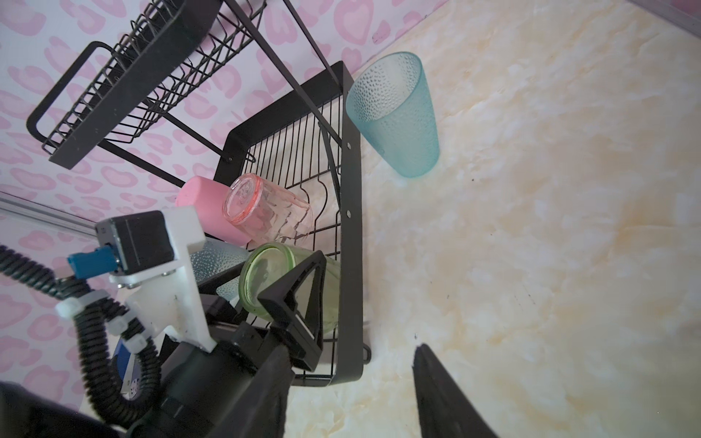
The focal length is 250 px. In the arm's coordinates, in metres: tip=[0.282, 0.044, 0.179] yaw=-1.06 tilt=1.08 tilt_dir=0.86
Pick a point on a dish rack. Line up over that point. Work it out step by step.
Dish rack: pixel (186, 37)
Where the gripper would land: (447, 362)
Error right in the image ~ -0.079 m
Error up in the image ~ 0.180 m
Image right, in the arm's axes = (cos(yaw), sin(yaw)) = (cos(-1.06), sin(-1.06)) = (0.489, -0.872)
Image up, in the arm's axes = (-sin(yaw), cos(yaw)) = (0.872, 0.489)
Move = error right * image right + error up * image up = -0.079 * (0.489, -0.872) + 0.180 * (0.872, 0.489) = (0.118, 0.157) m
Target = tip + move = (0.282, 0.044) + (0.118, 0.157) = (0.400, 0.201) m
Length of the move = sqrt(0.118**2 + 0.157**2) = 0.196 m
Lined up to begin with (within 0.02 m)? 0.196 >= 0.02, so no
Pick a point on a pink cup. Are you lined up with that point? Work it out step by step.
Pink cup: pixel (203, 193)
Where the gripper would land: (447, 362)
Error right in the image ~ -0.257 m
Error up in the image ~ 0.193 m
Image right, in the arm's axes = (cos(yaw), sin(yaw)) = (cos(-1.06), sin(-1.06)) = (0.489, -0.872)
Image up, in the arm's axes = (-sin(yaw), cos(yaw)) = (0.872, 0.489)
Move = error right * image right + error up * image up = -0.257 * (0.489, -0.872) + 0.193 * (0.872, 0.489) = (0.043, 0.318) m
Target = tip + move = (0.282, 0.044) + (0.043, 0.318) = (0.325, 0.362) m
Length of the move = sqrt(0.043**2 + 0.318**2) = 0.321 m
Lined up (within 0.02 m)? 0.321 >= 0.02, so no
